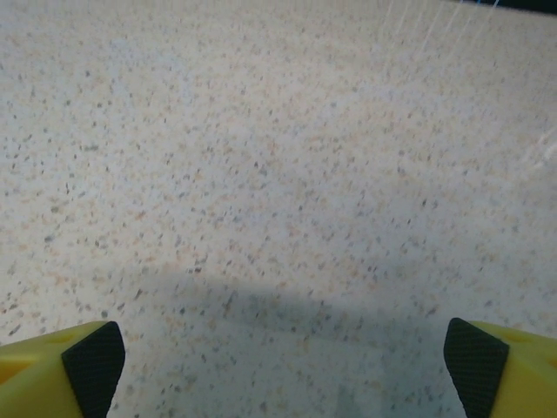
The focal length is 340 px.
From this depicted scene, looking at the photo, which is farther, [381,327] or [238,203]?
[238,203]

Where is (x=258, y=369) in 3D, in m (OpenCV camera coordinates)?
(-0.009, 0.065, 0.140)

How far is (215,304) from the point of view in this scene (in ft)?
0.504

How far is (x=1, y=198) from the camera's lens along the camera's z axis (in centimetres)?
17.4

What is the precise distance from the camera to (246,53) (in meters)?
0.266

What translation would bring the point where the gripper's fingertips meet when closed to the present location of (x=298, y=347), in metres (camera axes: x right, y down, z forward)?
(0.006, 0.024, 0.053)

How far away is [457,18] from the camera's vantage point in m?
0.332

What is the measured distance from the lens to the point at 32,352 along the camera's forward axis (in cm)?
7.2

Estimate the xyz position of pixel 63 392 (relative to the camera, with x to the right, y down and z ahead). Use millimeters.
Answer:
(-45, 37, 70)

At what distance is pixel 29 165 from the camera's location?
18.8cm

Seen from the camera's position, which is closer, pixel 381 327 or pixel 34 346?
pixel 34 346

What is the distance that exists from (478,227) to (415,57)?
167 mm

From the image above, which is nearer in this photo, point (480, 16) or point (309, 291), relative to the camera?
point (309, 291)

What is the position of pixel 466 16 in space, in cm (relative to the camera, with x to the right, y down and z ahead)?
(18.7, -19.6, 33.7)

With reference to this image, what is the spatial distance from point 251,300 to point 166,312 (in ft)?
0.123

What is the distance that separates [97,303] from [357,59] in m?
0.251

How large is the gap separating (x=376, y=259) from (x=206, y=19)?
0.813ft

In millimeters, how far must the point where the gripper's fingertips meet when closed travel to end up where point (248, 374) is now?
57

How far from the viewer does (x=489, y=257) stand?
0.593 ft

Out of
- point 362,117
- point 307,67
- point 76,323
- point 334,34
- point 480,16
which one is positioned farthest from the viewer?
point 480,16

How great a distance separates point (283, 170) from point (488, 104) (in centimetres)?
17.7

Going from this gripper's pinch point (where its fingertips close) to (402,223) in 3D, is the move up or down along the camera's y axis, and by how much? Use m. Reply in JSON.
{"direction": "up", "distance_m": 0.029}

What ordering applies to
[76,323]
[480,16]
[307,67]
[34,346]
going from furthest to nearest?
1. [480,16]
2. [307,67]
3. [76,323]
4. [34,346]

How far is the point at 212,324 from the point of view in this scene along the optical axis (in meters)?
0.148

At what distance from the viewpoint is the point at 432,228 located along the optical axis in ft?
0.617

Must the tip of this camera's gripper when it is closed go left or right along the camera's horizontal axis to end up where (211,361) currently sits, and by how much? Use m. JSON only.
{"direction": "left", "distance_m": 0.030}
